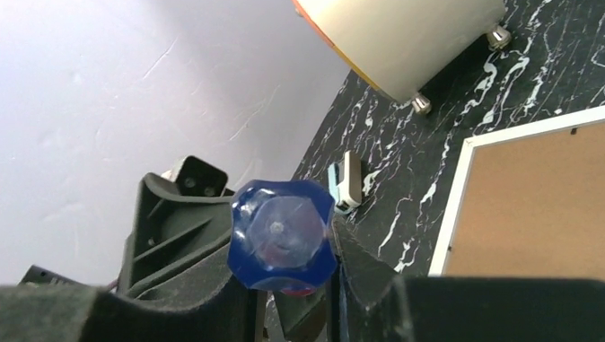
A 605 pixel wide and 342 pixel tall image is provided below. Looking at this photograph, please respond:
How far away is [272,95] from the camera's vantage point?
80.7 centimetres

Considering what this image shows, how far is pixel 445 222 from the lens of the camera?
0.397m

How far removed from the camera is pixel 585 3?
1.367ft

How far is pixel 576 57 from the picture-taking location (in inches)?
15.20

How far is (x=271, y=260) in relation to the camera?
0.293ft

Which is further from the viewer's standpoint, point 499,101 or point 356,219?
point 356,219

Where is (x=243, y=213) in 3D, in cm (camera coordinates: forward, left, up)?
(9.3, 1.4, -1.0)

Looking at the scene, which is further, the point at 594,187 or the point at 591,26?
the point at 591,26

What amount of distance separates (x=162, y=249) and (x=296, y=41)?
0.707 m

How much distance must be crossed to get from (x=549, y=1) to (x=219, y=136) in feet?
1.855

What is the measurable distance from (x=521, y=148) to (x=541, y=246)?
0.109 m

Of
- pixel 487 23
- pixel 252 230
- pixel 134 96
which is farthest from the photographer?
pixel 134 96

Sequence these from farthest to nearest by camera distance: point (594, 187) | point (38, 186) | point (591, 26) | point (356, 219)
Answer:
point (38, 186)
point (356, 219)
point (591, 26)
point (594, 187)

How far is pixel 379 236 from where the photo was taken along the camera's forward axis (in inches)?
19.05

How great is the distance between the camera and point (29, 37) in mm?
623

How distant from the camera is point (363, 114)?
2.280 feet

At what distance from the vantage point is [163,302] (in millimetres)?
69

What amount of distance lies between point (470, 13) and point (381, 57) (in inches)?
4.38

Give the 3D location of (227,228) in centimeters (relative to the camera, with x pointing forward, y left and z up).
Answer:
(18.4, 3.5, -2.7)

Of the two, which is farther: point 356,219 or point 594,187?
point 356,219

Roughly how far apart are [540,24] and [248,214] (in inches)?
19.89

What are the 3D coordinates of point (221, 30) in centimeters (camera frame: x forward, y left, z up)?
(76.1, 15.6, 27.2)

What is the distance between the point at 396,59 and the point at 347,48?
0.061m
